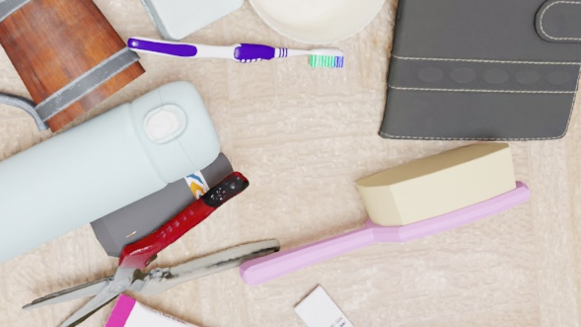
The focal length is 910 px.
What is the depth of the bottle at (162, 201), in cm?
66.9
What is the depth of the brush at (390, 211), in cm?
68.3
